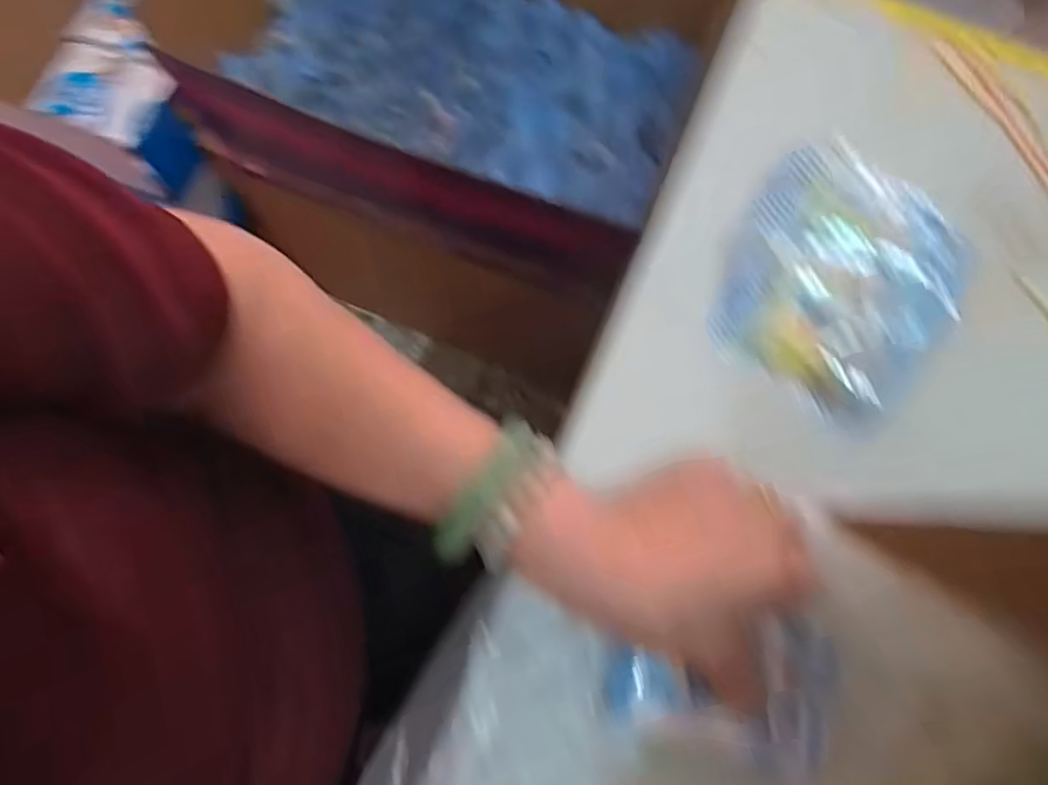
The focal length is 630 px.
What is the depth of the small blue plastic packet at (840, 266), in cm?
38.2
